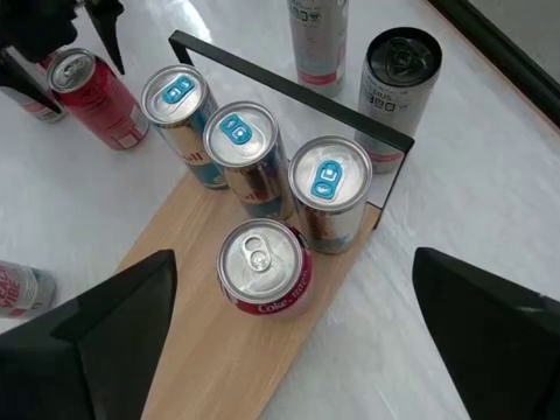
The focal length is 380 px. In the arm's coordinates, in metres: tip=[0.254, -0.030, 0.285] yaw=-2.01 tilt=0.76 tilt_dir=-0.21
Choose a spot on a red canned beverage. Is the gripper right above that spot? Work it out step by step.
Red canned beverage: pixel (95, 97)
Going straight down, the gripper lands at: (332, 335)
Gap right in the picture ≈ -0.221 m
Gap up in the picture ≈ 0.229 m
Picture right, in the arm's axes = (cos(yaw), sin(yaw)) = (cos(-2.01), sin(-2.01)) = (-0.425, -0.905)
Picture up, in the arm's axes = (-sin(yaw), cos(yaw)) = (0.905, -0.425)
Move = gap right × picture right + gap up × picture up = -0.221 × (-0.425, -0.905) + 0.229 × (0.905, -0.425) = (0.301, 0.103) m
Goal = tip + move = (0.254, -0.030) + (0.301, 0.103) = (0.555, 0.073) m
Distance to move = √(0.301² + 0.103²) = 0.318 m
Lined up (within 0.02 m)? 0.318 ≥ 0.02, so no
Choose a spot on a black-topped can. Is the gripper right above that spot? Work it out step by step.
Black-topped can: pixel (401, 68)
Going straight down, the gripper lands at: (332, 335)
Gap right in the picture ≈ 0.069 m
Gap up in the picture ≈ 0.179 m
Picture right, in the arm's axes = (cos(yaw), sin(yaw)) = (cos(-2.01), sin(-2.01)) = (-0.425, -0.905)
Picture up, in the arm's axes = (-sin(yaw), cos(yaw)) = (0.905, -0.425)
Move = gap right × picture right + gap up × picture up = 0.069 × (-0.425, -0.905) + 0.179 × (0.905, -0.425) = (0.133, -0.139) m
Goal = tip + move = (0.254, -0.030) + (0.133, -0.139) = (0.387, -0.169) m
Distance to move = √(0.133² + (-0.139)²) = 0.192 m
Lined up (within 0.02 m)? 0.192 ≥ 0.02, so no
